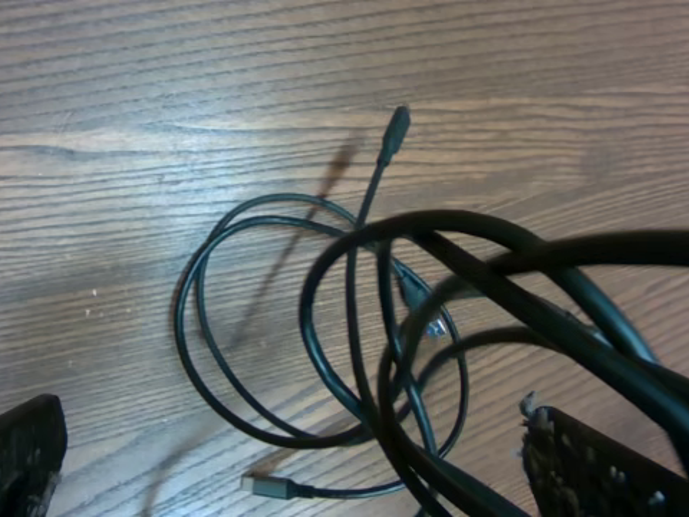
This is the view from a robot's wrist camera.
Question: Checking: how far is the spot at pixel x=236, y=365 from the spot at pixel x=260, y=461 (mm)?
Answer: 61 millimetres

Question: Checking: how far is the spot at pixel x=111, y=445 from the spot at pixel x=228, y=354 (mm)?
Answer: 78 millimetres

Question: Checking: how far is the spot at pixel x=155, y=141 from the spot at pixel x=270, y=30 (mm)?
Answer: 96 millimetres

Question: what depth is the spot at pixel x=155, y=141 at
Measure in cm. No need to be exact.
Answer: 25 centimetres

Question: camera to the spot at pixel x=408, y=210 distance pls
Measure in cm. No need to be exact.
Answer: 31 centimetres

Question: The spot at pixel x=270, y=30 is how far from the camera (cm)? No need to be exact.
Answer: 27 centimetres

